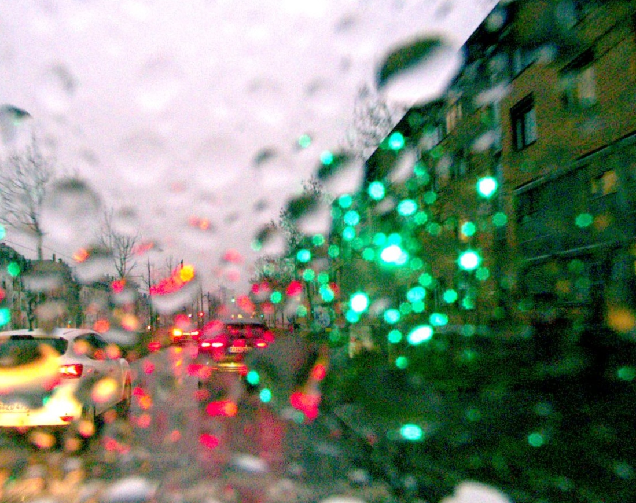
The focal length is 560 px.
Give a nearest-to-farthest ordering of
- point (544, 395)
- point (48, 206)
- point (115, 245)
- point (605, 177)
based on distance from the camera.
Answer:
point (544, 395) < point (48, 206) < point (605, 177) < point (115, 245)

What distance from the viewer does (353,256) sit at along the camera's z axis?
1568 cm

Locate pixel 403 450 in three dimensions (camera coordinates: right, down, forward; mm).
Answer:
(867, 2074, 5944)

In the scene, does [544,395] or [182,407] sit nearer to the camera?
[544,395]

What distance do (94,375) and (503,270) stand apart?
24189 mm

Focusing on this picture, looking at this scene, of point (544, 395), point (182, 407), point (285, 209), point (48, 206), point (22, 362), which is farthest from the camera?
point (285, 209)

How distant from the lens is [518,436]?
635 cm

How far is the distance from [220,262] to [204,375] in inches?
92.0

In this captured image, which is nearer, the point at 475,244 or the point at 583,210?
the point at 583,210

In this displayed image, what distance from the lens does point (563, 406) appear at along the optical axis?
863 centimetres

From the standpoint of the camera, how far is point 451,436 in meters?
6.51

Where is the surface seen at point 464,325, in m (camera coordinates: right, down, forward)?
(7.67, 4.11, 32.10)

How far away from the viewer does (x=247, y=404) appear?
36.7ft

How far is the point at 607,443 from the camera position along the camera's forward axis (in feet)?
19.4

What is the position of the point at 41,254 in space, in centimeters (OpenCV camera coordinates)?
(-862, 6, 1638)

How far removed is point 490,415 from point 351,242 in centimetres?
798

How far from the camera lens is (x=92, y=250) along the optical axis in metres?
28.9

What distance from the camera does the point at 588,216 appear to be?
21938 millimetres

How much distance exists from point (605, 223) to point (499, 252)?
7.62m

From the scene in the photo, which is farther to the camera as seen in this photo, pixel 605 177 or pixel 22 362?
pixel 605 177

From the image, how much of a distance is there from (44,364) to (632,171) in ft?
63.1

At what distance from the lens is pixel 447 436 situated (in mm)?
6511

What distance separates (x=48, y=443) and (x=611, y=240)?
19.5m
